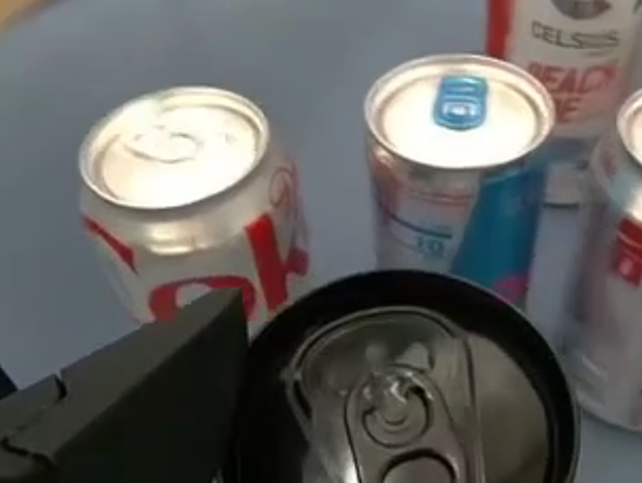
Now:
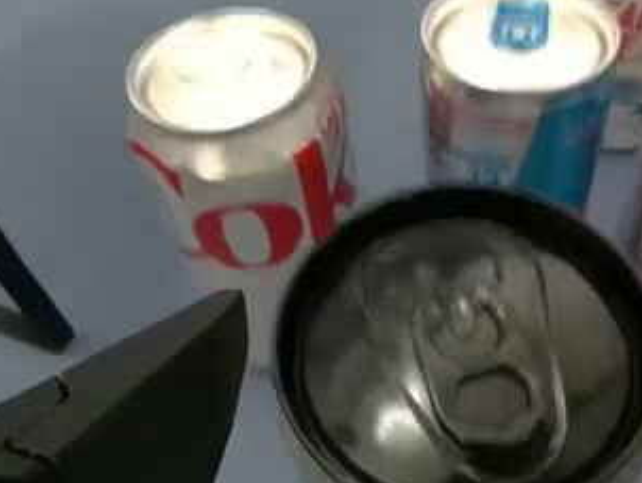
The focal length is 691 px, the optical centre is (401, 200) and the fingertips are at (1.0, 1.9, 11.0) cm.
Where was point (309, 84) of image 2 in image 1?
[260, 159]
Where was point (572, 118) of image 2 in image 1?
[511, 190]
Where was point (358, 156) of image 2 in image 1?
[310, 223]
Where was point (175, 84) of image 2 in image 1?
[129, 161]
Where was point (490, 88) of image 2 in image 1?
[432, 164]
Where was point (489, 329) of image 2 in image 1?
[418, 411]
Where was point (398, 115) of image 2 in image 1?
[348, 186]
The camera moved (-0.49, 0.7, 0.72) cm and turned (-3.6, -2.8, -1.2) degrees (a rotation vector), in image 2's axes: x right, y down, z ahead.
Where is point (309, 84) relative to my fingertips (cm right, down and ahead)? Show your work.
Match in image 1: (260, 159)
Lens distortion: small
Without the rotation = (260, 159) rotated by (3.6, 2.8, 1.2) degrees = (295, 113)
Parallax in y = 113 − 84 = 29 px
Pixels from centre = 113 − 200 = -87 px
Depth = (focal length × move down − pixels from centre × move ahead) / parallax = (691 × 0.7 − (-87) × 0.72) / 29 = (483.7 − (-62.64)) / 29 = 546.34 / 29 = 18.8 cm
Right of the camera = (x − centre x) × depth / focal length = (309 − 401) × 18.8 / 691 = -2.5 cm
Down from the camera = (y − centre y) × depth / focal length = (84 − 200) × 18.8 / 691 = -3.2 cm
From the fingertips = (right, down, depth) − fingertips = (-2.5, -3.2, 18.8) − (1.0, 1.9, 11.0) = (-3.5, -5.1, 7.8) cm
Between the fingers? no
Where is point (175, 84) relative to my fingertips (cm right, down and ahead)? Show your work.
Match in image 1: (129, 161)
Lens distortion: small
Without the rotation = (129, 161) rotated by (3.6, 2.8, 1.2) degrees = (167, 113)
Parallax in y = 113 − 84 = 29 px
Pixels from centre = 113 − 200 = -87 px
Depth = (focal length × move down − pixels from centre × move ahead) / parallax = (691 × 0.7 − (-87) × 0.72) / 29 = (483.7 − (-62.64)) / 29 = 546.34 / 29 = 18.8 cm
Right of the camera = (x − centre x) × depth / focal length = (175 − 401) × 18.8 / 691 = -6.1 cm
Down from the camera = (y − centre y) × depth / focal length = (84 − 200) × 18.8 / 691 = -3.2 cm
From the fingertips = (right, down, depth) − fingertips = (-6.1, -3.2, 18.8) − (1.0, 1.9, 11.0) = (-7.1, -5.1, 7.8) cm
Between the fingers? no
